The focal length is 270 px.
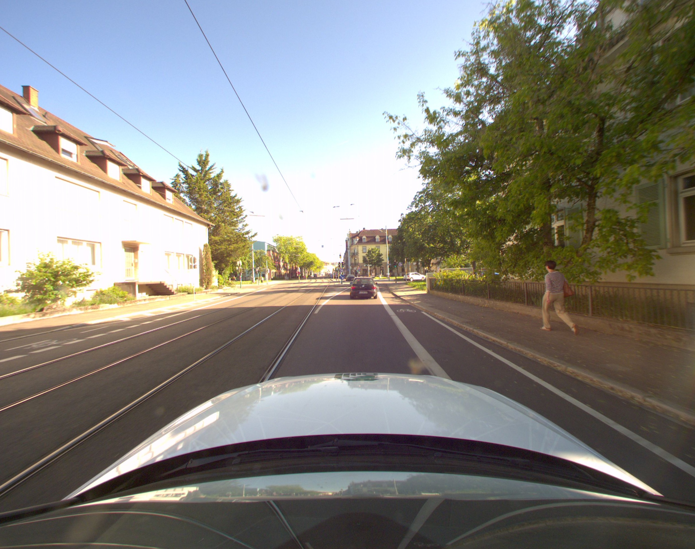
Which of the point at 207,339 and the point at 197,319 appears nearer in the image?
the point at 207,339

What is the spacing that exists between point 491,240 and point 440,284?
7.63 metres

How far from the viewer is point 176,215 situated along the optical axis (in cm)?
2454

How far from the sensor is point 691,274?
605cm

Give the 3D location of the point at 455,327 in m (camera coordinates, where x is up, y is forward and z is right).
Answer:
(-1.47, 7.46, 3.07)

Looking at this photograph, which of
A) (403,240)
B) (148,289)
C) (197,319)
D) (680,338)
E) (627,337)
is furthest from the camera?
(403,240)

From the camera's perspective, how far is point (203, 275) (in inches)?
1114

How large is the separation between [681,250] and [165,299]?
82.4ft

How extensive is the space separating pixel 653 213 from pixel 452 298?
808cm

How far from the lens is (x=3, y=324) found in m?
10.2

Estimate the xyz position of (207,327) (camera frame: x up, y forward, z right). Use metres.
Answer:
(-1.60, 8.24, -4.26)

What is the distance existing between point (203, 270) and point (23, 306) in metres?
17.4

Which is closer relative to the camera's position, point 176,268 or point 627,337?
point 627,337

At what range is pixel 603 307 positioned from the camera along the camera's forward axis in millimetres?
6134

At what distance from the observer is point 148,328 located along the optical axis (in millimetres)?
8707

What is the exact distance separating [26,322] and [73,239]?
6.08 metres

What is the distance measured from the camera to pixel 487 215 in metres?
7.66

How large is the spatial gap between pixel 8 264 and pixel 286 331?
14299mm

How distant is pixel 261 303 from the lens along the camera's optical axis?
15207 mm

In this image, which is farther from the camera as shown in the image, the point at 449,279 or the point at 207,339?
the point at 449,279

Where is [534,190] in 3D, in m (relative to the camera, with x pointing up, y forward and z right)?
(1.89, 5.94, 4.26)

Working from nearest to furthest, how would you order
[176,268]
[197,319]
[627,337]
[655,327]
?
[655,327] → [627,337] → [197,319] → [176,268]

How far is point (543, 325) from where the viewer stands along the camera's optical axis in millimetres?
6540
